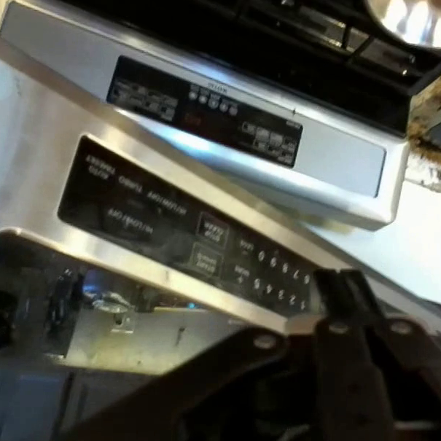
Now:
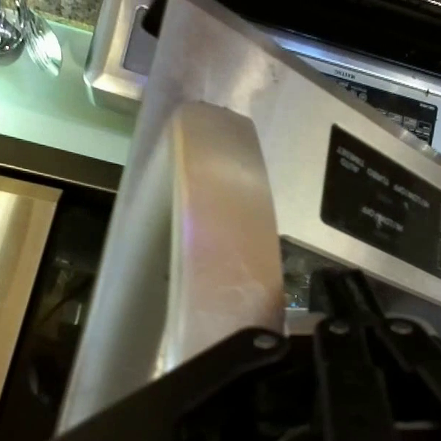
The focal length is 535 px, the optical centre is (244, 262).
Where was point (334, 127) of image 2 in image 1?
[84, 138]
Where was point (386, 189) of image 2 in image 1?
[138, 195]
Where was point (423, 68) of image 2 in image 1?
[294, 89]
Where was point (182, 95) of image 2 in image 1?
out of view
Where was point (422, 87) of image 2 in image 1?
[289, 106]
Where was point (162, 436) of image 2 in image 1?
on the gripper
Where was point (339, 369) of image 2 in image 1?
on the gripper
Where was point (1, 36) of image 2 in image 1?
out of view
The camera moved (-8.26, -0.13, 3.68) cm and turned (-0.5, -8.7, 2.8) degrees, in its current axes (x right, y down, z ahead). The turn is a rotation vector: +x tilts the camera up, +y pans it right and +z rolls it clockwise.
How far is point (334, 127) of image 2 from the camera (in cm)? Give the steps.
In image 1: (84, 138)
Lens distortion: small
Without the rotation = (84, 138) rotated by (0.5, 8.7, -2.8) degrees = (163, 143)
Shift in x = 163 - 334 = -171 px
Pixels from centre = 163 - 244 = -81 px
Depth = (focal length * move right - pixels from centre * move ahead) / shift = (535 * (-8.26) - (-81) * 3.68) / (-171) = (-4419.1 - (-298.08)) / (-171) = -4121.02 / (-171) = 24.1 cm
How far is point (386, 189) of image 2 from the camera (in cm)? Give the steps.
In image 1: (138, 195)
Lens distortion: small
Without the rotation = (138, 195) rotated by (0.5, 8.7, -2.8) degrees = (217, 195)
Shift in x = 217 - 386 = -169 px
Pixels from centre = 217 - 244 = -27 px
Depth = (focal length * move right - pixels from centre * move ahead) / shift = (535 * (-8.26) - (-27) * 3.68) / (-169) = (-4419.1 - (-99.36)) / (-169) = -4319.74 / (-169) = 25.6 cm
